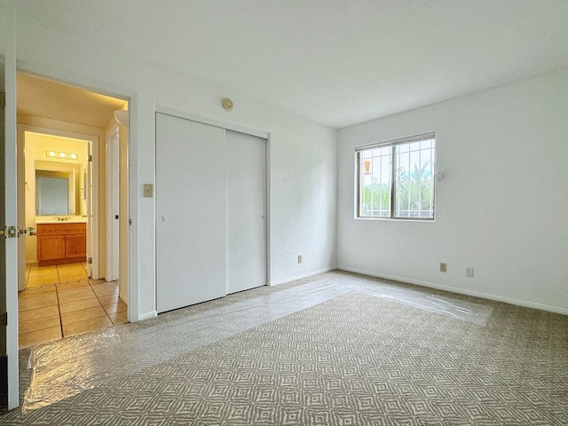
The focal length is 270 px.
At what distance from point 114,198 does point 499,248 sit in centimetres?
507

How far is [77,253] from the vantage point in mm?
5246

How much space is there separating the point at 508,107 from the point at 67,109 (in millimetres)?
5208

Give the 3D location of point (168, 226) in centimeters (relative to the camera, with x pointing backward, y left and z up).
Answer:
(-275, 119, -14)

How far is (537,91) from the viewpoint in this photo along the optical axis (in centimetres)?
281

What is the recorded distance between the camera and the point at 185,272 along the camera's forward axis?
9.43 feet

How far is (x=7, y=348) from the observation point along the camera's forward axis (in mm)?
1385

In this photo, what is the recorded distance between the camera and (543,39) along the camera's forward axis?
220cm

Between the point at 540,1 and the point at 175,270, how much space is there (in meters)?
3.65

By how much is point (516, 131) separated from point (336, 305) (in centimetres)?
275

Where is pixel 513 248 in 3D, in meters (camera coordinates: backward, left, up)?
(-2.99, -2.56, -0.39)

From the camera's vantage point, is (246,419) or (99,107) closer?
(246,419)

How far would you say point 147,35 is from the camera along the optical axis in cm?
217

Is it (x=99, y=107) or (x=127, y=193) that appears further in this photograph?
(x=99, y=107)

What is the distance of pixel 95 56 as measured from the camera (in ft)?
7.41

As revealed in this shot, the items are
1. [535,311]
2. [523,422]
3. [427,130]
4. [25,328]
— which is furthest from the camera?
[427,130]

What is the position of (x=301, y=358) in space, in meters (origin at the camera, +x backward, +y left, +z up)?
(-1.89, -0.12, -1.03)

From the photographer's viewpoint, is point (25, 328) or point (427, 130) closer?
point (25, 328)

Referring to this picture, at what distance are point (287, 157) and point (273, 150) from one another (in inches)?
10.9

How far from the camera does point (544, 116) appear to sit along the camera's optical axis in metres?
2.77

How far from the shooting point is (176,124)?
9.14 ft

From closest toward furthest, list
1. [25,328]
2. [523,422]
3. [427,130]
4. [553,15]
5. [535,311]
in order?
[523,422] < [553,15] < [25,328] < [535,311] < [427,130]

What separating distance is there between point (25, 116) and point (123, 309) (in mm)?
2891
